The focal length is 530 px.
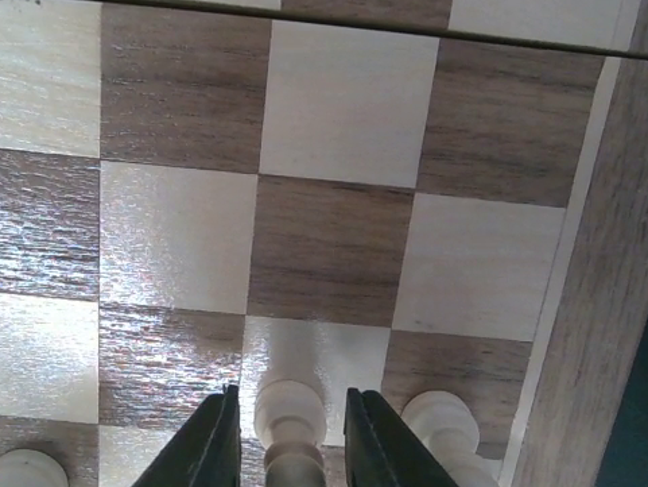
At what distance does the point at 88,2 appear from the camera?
9.0 cm

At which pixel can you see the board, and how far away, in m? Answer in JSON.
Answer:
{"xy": [190, 85], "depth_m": 0.095}

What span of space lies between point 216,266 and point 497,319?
0.060 meters

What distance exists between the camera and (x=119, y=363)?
0.360 feet

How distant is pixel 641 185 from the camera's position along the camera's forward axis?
0.355 ft

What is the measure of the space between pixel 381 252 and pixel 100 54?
6.5 cm

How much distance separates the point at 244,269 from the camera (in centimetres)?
10.6

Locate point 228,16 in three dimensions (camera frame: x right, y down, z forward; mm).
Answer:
(-17, -41, 93)

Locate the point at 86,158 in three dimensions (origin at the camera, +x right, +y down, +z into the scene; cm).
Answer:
(-4.5, -1.6, 9.7)

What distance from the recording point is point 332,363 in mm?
114

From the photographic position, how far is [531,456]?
12.4cm

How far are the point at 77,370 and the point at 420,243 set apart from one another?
0.254ft

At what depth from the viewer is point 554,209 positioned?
0.354ft

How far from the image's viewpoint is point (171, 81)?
0.311ft

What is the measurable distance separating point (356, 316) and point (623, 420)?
0.094 m

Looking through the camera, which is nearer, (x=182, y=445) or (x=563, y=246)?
(x=182, y=445)

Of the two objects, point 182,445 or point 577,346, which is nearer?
point 182,445

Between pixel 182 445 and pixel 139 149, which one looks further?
pixel 139 149
